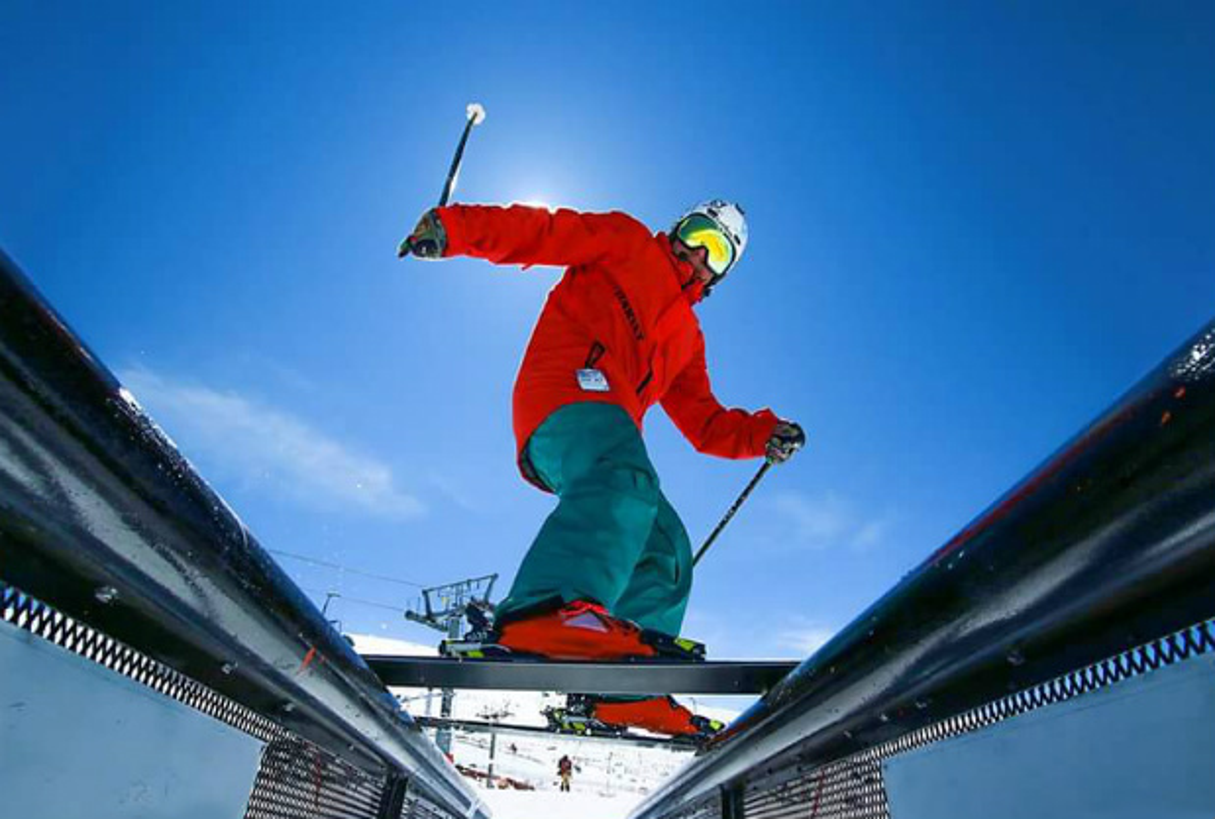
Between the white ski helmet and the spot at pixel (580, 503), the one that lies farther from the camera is the white ski helmet.
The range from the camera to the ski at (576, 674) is 4.6 feet.
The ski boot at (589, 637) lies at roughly 5.0 feet from the camera.
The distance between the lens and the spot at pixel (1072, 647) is 2.7 feet.
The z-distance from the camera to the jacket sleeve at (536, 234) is 7.5 feet.
